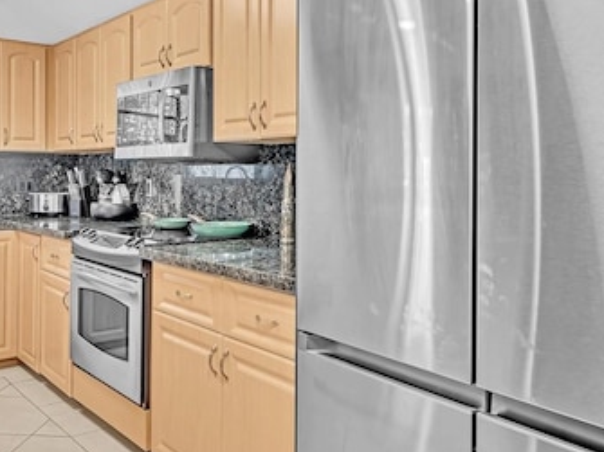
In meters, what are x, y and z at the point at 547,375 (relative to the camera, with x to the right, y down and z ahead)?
(0.38, 0.23, 1.05)

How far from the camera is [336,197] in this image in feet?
4.73

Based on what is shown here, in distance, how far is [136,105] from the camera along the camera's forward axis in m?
3.36

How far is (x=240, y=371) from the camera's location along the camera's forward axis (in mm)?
2180

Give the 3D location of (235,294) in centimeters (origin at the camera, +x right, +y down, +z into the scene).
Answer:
(-22, 22, 219)

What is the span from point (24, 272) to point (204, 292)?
6.93 ft

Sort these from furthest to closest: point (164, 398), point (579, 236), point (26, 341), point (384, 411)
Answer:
point (26, 341) > point (164, 398) > point (384, 411) > point (579, 236)

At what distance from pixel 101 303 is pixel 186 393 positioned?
79 centimetres

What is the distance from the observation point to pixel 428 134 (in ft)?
4.03

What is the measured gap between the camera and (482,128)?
113 centimetres

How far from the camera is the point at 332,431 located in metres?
1.48

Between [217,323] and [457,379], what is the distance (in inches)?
48.3

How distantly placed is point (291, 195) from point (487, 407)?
5.18ft

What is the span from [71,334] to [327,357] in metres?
2.24

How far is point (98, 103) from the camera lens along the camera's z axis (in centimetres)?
392

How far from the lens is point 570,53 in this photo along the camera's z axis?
100 cm

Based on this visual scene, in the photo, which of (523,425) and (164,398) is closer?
(523,425)

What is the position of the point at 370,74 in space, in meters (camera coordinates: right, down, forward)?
(0.14, -0.31, 1.35)

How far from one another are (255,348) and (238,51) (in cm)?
129

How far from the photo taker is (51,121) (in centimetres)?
448

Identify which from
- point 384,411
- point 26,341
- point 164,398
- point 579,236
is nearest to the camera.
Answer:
point 579,236

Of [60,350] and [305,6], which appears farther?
[60,350]

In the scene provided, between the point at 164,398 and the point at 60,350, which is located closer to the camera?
the point at 164,398
